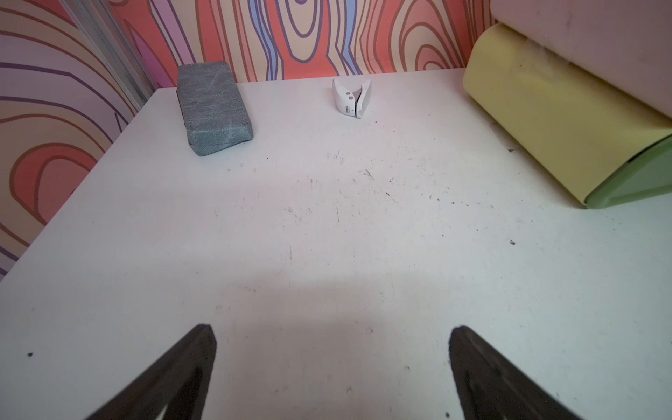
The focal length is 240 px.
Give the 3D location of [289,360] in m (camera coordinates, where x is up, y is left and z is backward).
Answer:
(-0.091, 0.030, -0.147)

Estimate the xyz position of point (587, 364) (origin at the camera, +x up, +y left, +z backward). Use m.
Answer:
(-0.089, -0.150, -0.140)

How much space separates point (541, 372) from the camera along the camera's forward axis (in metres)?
0.139

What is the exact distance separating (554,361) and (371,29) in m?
0.412

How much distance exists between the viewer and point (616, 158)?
16.6 centimetres

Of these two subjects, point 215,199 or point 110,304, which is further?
point 215,199

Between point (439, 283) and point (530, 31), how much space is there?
0.223 m

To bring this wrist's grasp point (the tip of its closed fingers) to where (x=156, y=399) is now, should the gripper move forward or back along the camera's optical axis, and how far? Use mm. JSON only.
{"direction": "back", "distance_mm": 33}

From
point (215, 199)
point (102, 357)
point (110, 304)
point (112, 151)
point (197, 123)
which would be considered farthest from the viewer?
point (112, 151)

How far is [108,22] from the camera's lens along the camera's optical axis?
0.314 meters

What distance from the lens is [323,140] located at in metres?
0.277

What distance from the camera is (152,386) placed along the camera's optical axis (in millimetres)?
64

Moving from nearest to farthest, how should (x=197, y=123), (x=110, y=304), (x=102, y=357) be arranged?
1. (x=102, y=357)
2. (x=110, y=304)
3. (x=197, y=123)

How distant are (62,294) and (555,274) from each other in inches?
14.54

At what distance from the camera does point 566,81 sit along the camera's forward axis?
0.622ft

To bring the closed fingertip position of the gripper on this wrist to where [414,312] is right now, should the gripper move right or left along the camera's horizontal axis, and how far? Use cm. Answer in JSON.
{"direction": "right", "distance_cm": 5.3}

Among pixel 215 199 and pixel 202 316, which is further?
pixel 215 199

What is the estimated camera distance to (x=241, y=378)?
0.143 m

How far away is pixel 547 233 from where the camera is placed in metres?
0.193

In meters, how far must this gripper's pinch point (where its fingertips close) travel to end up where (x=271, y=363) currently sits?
0.078

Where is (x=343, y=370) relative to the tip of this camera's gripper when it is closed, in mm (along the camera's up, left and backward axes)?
(-44, -3, -48)

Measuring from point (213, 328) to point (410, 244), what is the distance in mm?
155

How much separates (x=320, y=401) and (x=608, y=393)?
0.162m

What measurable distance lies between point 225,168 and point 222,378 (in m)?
0.184

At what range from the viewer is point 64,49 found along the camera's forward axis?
0.282m

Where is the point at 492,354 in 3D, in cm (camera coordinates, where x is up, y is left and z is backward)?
(-4.5, -5.1, -7.7)

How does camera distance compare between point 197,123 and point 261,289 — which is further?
point 197,123
